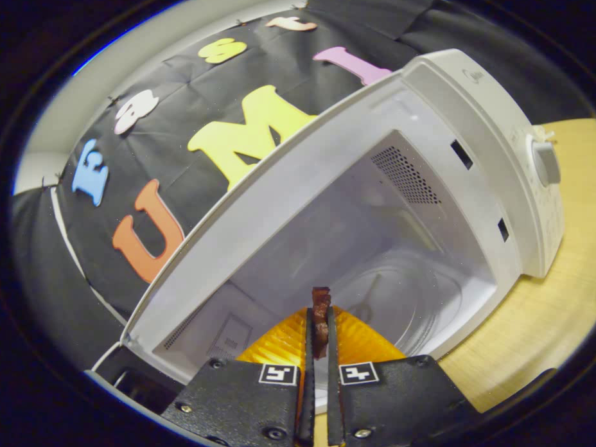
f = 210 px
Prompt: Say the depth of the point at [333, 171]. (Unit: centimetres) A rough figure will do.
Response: About 10 cm.

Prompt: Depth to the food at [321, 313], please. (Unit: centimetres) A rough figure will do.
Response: Roughly 12 cm.

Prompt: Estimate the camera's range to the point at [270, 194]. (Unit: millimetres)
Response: The camera is 103 mm from the point at [270, 194].

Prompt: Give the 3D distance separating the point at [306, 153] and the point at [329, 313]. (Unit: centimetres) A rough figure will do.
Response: I get 11 cm.

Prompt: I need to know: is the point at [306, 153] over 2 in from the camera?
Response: yes

